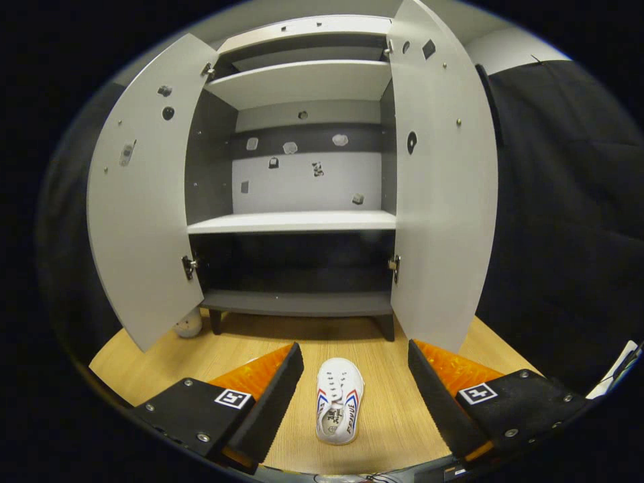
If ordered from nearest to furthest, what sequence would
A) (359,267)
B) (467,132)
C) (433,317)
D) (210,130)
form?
1. (467,132)
2. (433,317)
3. (210,130)
4. (359,267)

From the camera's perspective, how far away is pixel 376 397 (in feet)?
0.94

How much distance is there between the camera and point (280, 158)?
1.893 feet

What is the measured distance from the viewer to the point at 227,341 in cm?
46.3

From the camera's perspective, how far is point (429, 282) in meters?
0.24

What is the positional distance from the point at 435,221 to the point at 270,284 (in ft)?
1.51

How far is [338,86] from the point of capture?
17.01 inches

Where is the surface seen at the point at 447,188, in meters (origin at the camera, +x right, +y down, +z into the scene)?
(0.127, -0.064, 0.185)

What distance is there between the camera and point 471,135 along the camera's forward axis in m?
0.12

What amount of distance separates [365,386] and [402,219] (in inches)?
14.74

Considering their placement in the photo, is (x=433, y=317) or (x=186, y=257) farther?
(x=186, y=257)

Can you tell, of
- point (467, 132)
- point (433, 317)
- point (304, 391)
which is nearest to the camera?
point (467, 132)

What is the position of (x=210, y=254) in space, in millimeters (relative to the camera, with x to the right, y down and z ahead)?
(-301, 37, 515)

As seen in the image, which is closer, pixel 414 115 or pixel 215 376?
pixel 414 115

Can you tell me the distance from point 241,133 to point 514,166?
951 millimetres

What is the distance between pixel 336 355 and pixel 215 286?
1.224 feet

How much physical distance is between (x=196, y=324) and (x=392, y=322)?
1.656 feet

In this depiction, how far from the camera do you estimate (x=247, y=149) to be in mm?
570

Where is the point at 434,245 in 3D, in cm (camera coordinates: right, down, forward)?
(13.2, 0.4, 22.7)

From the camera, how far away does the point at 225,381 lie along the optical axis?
0.277 ft

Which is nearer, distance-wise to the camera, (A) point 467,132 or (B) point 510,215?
(A) point 467,132

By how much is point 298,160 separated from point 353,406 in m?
0.67

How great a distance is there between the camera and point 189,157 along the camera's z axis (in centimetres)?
40.2
